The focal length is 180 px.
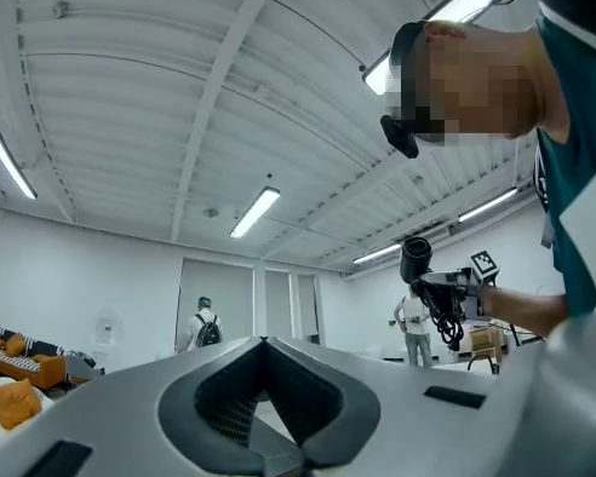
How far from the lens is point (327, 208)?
9.021 ft

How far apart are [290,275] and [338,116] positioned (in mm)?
3841

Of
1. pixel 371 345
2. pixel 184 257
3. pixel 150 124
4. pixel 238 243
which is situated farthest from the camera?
pixel 371 345

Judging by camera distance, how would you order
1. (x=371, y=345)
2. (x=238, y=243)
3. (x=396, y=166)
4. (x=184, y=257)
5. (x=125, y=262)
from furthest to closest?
(x=371, y=345), (x=238, y=243), (x=184, y=257), (x=125, y=262), (x=396, y=166)

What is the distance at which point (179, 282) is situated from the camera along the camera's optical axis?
9.605 ft

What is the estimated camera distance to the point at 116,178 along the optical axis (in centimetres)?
159.6

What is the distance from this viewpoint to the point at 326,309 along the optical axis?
194.59 inches

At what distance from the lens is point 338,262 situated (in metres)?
5.313

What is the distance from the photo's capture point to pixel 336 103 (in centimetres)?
143.6

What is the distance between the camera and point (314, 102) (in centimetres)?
140.6

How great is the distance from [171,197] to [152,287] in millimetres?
1712

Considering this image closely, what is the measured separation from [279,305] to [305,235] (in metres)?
1.821

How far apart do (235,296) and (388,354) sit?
4.507 m

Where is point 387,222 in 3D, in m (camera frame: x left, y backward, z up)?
(-1.813, -3.618, 0.340)

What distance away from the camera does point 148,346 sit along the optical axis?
6.917 feet

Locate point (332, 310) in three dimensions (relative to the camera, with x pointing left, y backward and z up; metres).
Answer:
(-1.035, -5.083, -2.070)

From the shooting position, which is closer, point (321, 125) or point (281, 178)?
point (321, 125)

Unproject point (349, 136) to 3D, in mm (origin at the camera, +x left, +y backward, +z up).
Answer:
(-553, -1774, 1058)

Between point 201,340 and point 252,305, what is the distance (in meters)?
1.817

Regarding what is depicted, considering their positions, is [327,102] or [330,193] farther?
[330,193]

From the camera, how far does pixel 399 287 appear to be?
4.782 meters

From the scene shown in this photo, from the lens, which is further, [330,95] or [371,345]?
[371,345]

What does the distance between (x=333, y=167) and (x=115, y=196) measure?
3.062m
